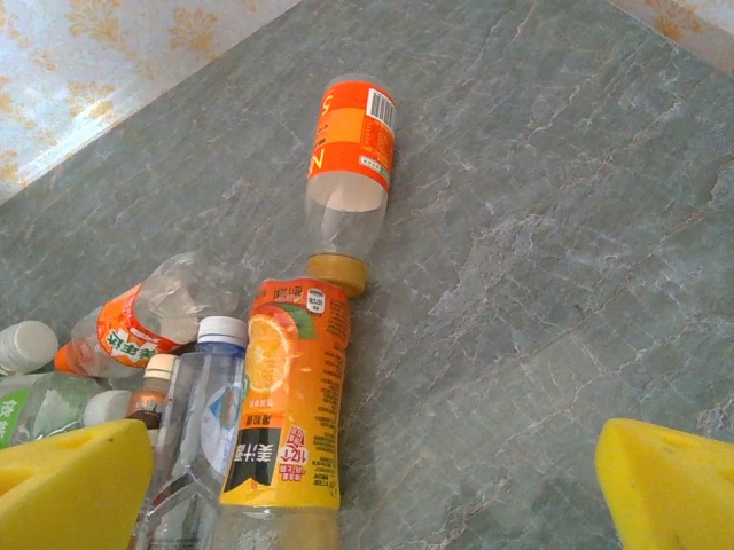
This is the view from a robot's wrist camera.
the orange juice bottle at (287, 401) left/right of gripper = left
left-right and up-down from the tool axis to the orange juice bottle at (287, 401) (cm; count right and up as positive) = [-4.5, -9.2]
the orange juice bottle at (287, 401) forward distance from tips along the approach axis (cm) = 11.3
